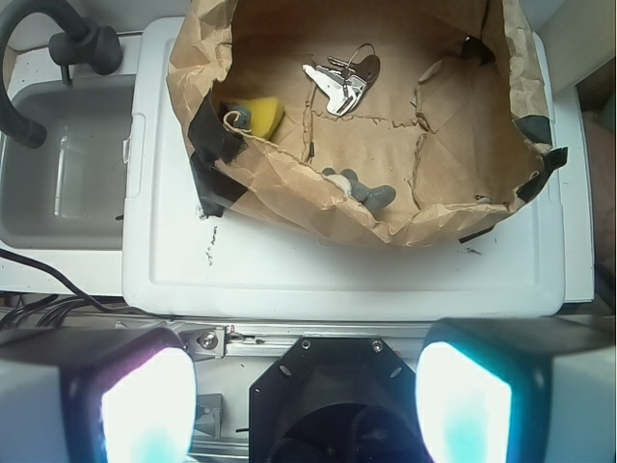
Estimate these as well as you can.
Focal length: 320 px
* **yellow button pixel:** Not found.
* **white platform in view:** Yes.
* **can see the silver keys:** Yes.
